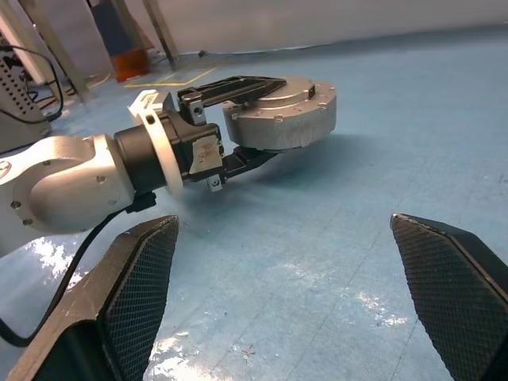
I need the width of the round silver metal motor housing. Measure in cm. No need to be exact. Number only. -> 5
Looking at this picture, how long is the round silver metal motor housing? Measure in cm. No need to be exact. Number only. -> 9
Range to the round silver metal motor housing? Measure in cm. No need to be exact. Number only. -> 24
